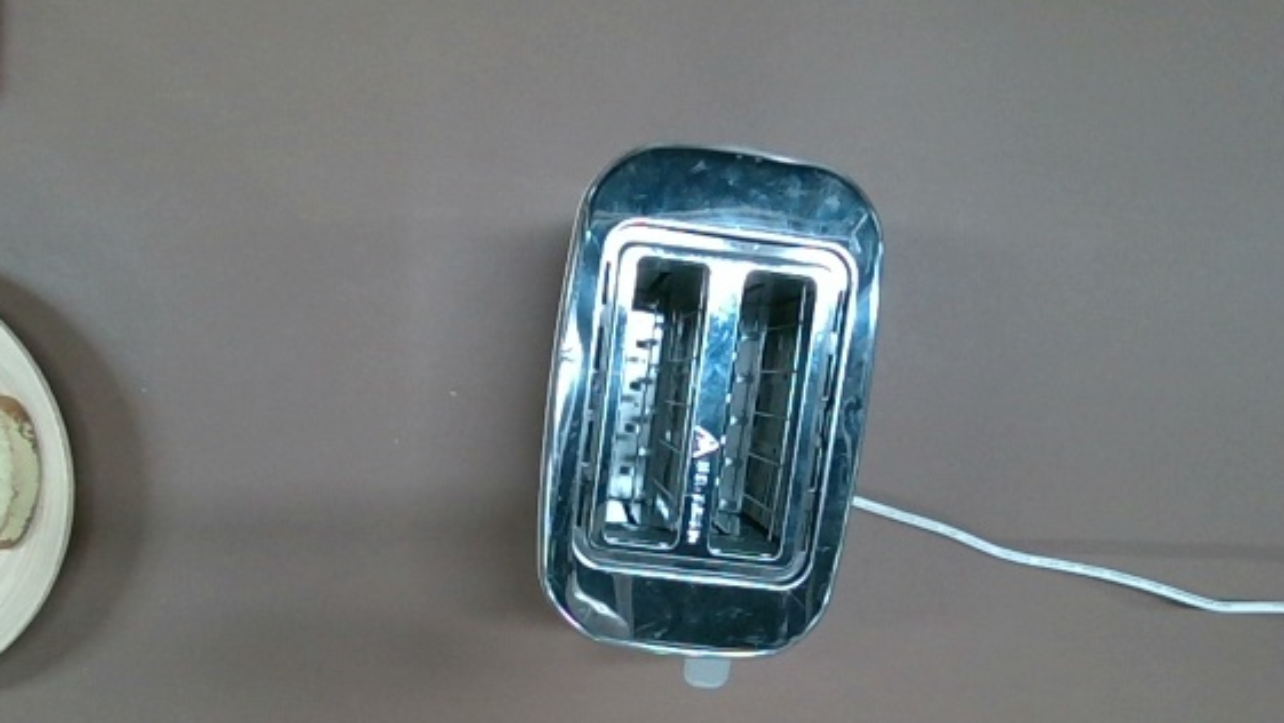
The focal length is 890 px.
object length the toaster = 24.6 cm
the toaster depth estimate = 42.6 cm
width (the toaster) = 15.6 cm
